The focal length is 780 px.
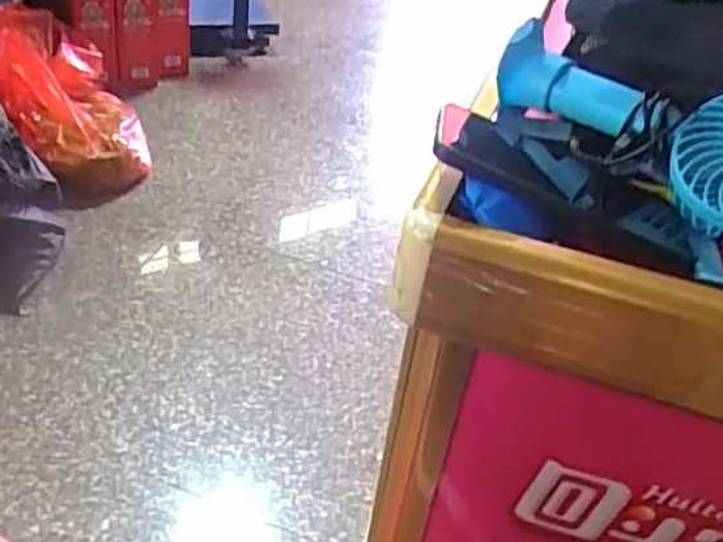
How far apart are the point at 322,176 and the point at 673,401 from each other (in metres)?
1.295

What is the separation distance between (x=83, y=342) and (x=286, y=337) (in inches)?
13.16

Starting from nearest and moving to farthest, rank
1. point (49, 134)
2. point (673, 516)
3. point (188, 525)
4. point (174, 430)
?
point (673, 516), point (188, 525), point (174, 430), point (49, 134)

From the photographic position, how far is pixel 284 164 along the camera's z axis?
169.2 centimetres

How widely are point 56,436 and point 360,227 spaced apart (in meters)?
0.725

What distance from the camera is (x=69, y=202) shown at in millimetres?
1508

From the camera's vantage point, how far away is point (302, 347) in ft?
4.317

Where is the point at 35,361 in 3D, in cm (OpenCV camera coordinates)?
(-51.2, 14.3, 120.1)

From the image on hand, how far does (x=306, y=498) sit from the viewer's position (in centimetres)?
109.7

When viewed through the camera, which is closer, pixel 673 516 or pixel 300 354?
pixel 673 516

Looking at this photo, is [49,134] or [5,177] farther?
[49,134]

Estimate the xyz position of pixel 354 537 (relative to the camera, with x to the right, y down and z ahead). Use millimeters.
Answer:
(-10, 358, 1053)

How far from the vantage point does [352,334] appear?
4.485 ft

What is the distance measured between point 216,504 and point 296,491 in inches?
4.48

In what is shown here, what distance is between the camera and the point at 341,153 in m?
1.756

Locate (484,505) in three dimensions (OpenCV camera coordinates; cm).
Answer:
(8.3, 16.0, 54.1)

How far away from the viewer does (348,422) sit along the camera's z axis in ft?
3.959

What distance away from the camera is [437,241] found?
42.3 centimetres

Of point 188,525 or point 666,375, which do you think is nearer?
point 666,375

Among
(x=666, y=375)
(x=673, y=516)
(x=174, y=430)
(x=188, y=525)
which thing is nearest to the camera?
(x=666, y=375)

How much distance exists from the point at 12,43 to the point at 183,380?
27.93 inches

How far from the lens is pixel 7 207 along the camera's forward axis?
1.253 meters

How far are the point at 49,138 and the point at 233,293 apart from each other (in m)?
0.481
